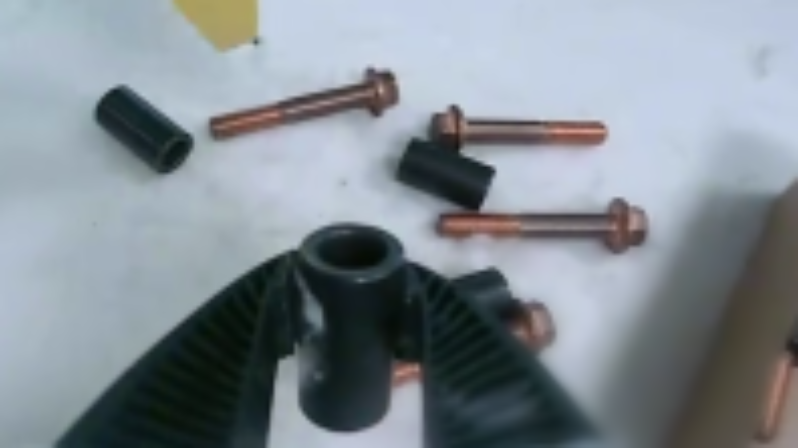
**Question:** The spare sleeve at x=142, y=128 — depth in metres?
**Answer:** Approximately 0.229 m.

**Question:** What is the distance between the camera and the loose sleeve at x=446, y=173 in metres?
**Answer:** Approximately 0.234 m.

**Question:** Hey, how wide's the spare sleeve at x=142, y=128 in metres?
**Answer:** Approximately 0.017 m.

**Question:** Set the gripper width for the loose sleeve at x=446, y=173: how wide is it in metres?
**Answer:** Approximately 0.016 m.

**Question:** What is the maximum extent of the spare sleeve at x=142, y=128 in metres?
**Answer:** Approximately 0.035 m.

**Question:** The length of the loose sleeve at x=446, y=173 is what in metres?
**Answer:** Approximately 0.033 m.

